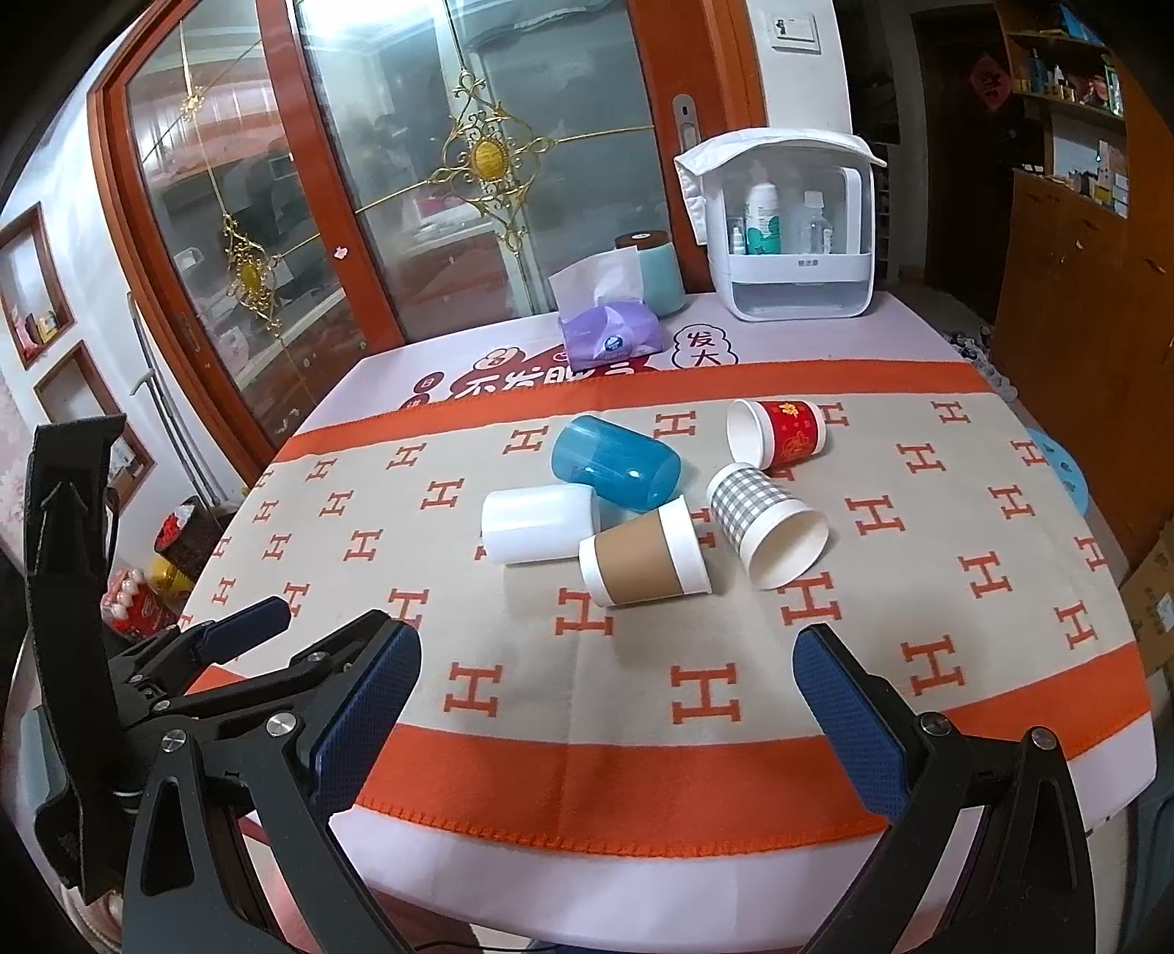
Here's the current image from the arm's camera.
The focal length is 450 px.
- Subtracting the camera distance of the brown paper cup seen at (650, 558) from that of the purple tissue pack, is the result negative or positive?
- positive
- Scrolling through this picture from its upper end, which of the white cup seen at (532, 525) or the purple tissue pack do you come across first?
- the purple tissue pack
